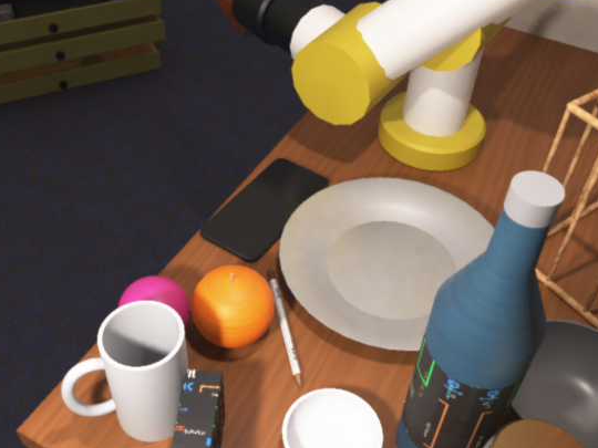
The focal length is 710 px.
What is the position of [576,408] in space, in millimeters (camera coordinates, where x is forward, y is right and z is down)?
(642, 251, 167)

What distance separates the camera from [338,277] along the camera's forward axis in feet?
2.425

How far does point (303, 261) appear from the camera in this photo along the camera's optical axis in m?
0.740

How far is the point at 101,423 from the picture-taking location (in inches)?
24.21

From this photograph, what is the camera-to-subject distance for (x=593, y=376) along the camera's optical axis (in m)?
0.656

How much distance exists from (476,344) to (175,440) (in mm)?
235

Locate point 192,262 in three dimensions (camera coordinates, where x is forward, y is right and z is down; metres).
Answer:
(0.749, -0.113, 0.041)

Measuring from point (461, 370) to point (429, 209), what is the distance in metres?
0.348

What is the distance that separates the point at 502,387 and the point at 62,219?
1.634m

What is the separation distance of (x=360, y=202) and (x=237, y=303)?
0.777 feet

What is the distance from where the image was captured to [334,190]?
0.805 meters

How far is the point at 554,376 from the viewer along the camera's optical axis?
66.4 cm

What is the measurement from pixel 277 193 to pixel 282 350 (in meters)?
0.212

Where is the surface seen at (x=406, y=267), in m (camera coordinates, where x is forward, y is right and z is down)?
(0.753, 0.115, 0.046)

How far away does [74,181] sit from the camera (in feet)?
6.632

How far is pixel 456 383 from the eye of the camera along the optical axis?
19.24 inches

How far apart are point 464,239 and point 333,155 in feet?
0.667

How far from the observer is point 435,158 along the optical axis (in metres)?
0.853
